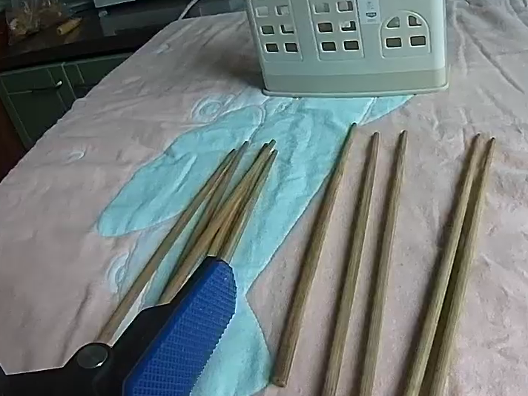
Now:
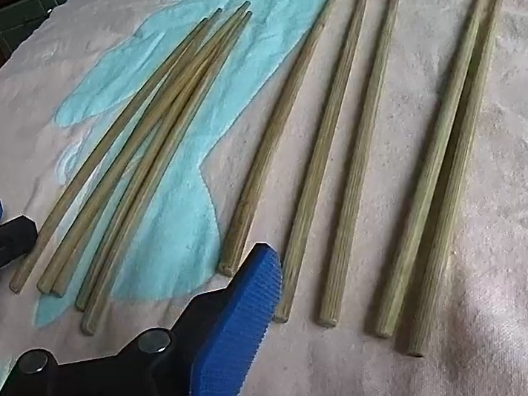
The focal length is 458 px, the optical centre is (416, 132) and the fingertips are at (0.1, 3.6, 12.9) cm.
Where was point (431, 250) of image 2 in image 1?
[434, 373]
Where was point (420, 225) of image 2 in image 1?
[426, 354]
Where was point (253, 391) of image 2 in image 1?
out of view
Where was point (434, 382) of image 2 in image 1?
out of view
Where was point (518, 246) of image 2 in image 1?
[497, 369]
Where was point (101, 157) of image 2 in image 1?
[150, 274]
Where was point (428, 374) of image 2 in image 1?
out of view
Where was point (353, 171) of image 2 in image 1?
[375, 309]
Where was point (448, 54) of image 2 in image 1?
[446, 209]
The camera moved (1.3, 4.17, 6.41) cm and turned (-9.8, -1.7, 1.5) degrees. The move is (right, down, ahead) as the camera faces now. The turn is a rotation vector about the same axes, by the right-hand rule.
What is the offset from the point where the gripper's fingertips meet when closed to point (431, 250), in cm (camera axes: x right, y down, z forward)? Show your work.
Match in image 1: (434, 373)
Lens distortion: too large to triangulate
Estimated depth ~ 16.7 cm
Right of the camera = (x - centre x) * depth / focal length = (431 - 416) * 16.7 / 458 = 0.5 cm
Down from the camera = (y - centre y) * depth / focal length = (250 - 132) * 16.7 / 458 = 4.3 cm
From the fingertips = (right, down, depth) - fingertips = (0.5, 4.3, 16.7) - (0.1, 3.6, 12.9) = (0.4, 0.7, 3.8) cm
Is that point where the fingertips would close? no
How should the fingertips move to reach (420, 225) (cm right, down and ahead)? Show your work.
Match in image 1: (426, 354)
Lens distortion: too large to triangulate
Estimated depth ~ 17.5 cm
Right of the camera = (x - centre x) * depth / focal length = (420 - 416) * 17.5 / 458 = 0.2 cm
Down from the camera = (y - centre y) * depth / focal length = (225 - 132) * 17.5 / 458 = 3.6 cm
From the fingertips = (right, down, depth) - fingertips = (0.2, 3.6, 17.5) - (0.1, 3.6, 12.9) = (0.1, 0.0, 4.6) cm
Is that point where the fingertips would close? no
